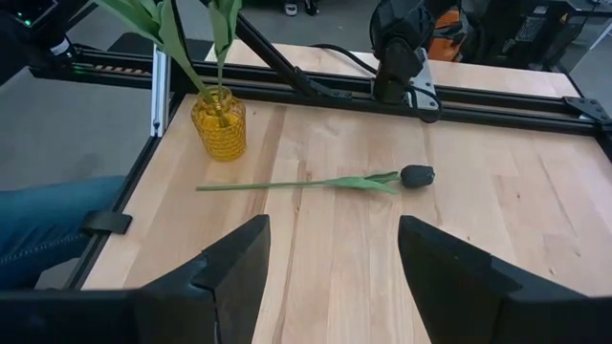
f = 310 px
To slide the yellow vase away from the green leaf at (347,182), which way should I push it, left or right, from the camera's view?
Left.
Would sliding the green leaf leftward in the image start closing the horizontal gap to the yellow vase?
Yes.
